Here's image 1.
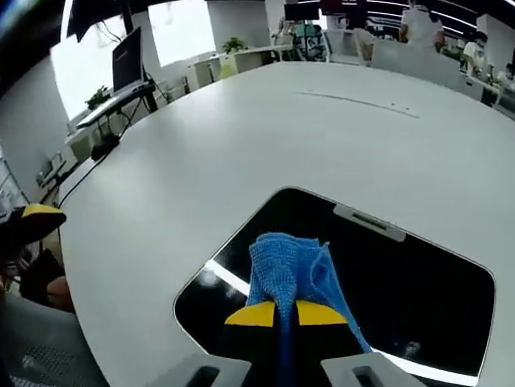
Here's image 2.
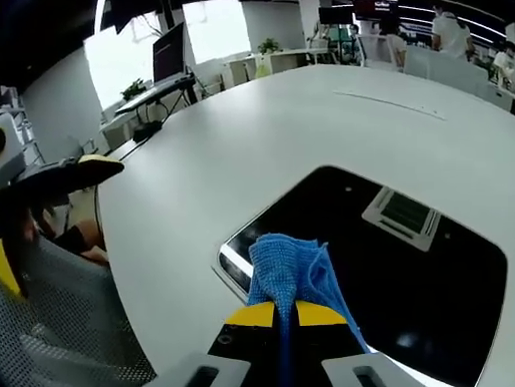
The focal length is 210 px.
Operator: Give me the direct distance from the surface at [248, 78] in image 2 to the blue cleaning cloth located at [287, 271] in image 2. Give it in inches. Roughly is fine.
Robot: 198 inches
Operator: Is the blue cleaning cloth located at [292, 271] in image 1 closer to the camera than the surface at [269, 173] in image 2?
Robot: yes
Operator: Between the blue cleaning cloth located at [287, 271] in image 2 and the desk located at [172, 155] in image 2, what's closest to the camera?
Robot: the blue cleaning cloth
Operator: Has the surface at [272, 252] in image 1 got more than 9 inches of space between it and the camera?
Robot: no
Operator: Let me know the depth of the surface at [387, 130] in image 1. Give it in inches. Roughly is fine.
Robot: 11 inches
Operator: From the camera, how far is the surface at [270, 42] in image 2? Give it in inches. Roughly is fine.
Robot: 135 inches
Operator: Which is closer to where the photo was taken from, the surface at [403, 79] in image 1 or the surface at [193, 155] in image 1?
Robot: the surface at [193, 155] in image 1
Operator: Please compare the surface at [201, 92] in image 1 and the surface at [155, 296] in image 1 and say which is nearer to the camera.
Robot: the surface at [155, 296] in image 1
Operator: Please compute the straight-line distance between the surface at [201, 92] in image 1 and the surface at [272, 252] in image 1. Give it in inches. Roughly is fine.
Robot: 31 inches
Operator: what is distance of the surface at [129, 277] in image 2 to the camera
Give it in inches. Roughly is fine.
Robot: 7 inches
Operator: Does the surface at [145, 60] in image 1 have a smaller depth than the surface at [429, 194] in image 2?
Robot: no
